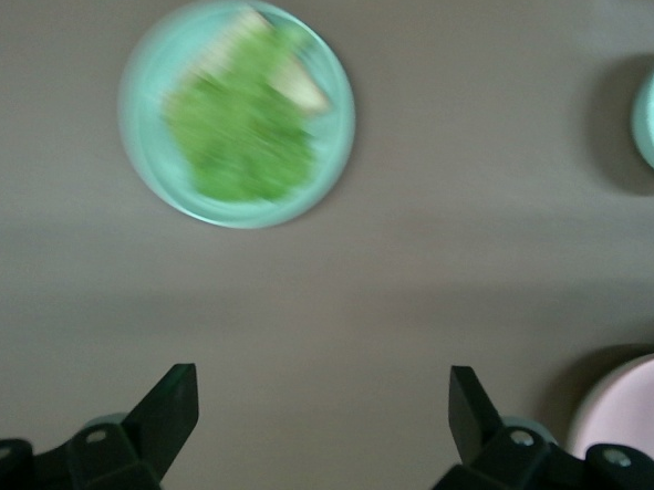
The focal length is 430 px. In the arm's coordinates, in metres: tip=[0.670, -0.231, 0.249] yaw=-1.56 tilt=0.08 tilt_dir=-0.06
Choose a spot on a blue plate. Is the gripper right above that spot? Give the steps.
Blue plate: pixel (177, 39)
Going straight down, the gripper lands at: (338, 294)
Offset right in the image ≈ -0.135 m
Offset up in the image ≈ 0.231 m
Image right, in the arm's axes = (cos(yaw), sin(yaw)) = (cos(-1.56), sin(-1.56)) = (0.011, -1.000)
Image up, in the arm's axes = (-sin(yaw), cos(yaw)) = (1.000, 0.011)
Move = offset right * image right + offset up * image up = -0.135 * (0.011, -1.000) + 0.231 * (1.000, 0.011) = (0.230, 0.138) m
New position = tip + move = (0.670, -0.231) + (0.230, 0.138) = (0.900, -0.093) m
Length of the move = sqrt(0.230^2 + 0.138^2) = 0.268 m
Lined up (within 0.02 m)? 0.268 >= 0.02, so no
